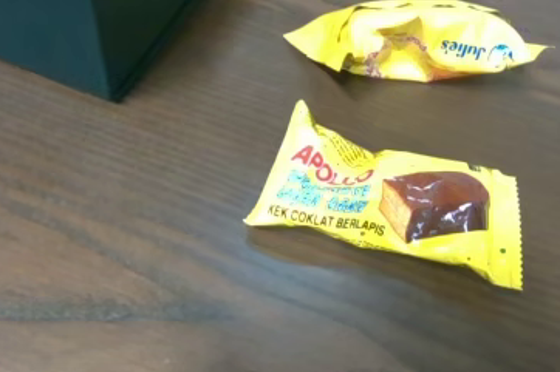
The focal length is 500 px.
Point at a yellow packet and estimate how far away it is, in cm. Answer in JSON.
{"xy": [418, 206], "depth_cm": 19.5}
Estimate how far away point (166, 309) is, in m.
0.187
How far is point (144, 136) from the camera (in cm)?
22.2
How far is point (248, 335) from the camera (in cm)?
18.7
